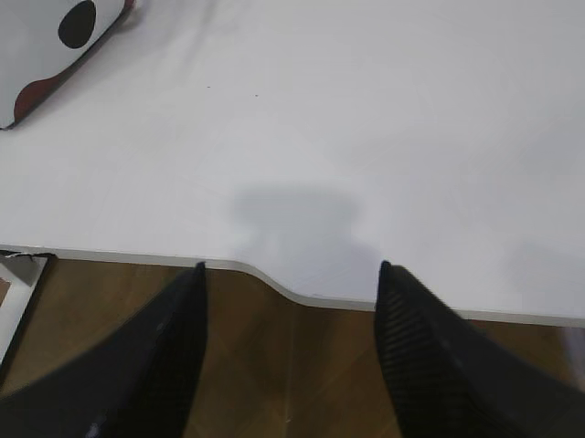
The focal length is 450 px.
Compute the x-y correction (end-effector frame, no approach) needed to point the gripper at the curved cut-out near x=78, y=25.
left: 19.3 centimeters, up: 4.9 centimeters
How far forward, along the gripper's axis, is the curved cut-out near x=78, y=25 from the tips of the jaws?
approx. 36.3 centimeters
